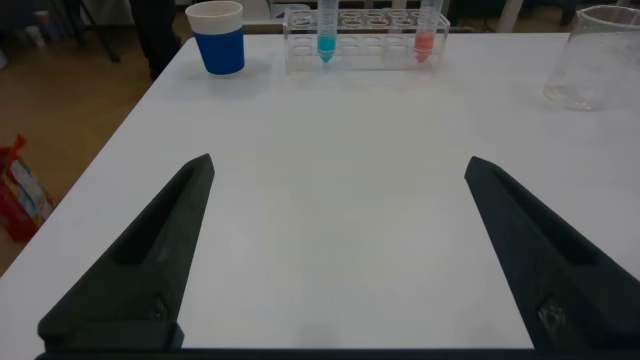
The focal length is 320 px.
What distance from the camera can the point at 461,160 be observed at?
13.63 inches

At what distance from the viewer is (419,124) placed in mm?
396

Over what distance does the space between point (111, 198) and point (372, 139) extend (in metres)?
0.28

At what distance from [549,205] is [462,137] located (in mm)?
116

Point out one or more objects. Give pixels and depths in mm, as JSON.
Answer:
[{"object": "blue-liquid tube", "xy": [327, 29], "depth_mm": 465}]

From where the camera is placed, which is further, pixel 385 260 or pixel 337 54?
pixel 337 54

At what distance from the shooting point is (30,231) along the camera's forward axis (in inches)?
43.21

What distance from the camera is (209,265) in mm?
254

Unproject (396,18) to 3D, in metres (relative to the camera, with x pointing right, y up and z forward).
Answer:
(0.128, 0.251, 0.503)

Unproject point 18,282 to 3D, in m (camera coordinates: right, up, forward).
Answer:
(-0.225, -0.079, 0.243)

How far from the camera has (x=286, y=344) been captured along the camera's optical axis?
0.21m

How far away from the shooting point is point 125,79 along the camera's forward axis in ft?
6.80

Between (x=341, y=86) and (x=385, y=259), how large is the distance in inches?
11.25

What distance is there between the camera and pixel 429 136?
37.8 centimetres

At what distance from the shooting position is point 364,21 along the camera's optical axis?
0.50 m

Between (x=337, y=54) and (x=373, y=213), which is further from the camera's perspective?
(x=337, y=54)

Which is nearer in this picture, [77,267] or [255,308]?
[255,308]

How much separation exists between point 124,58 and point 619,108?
2705mm
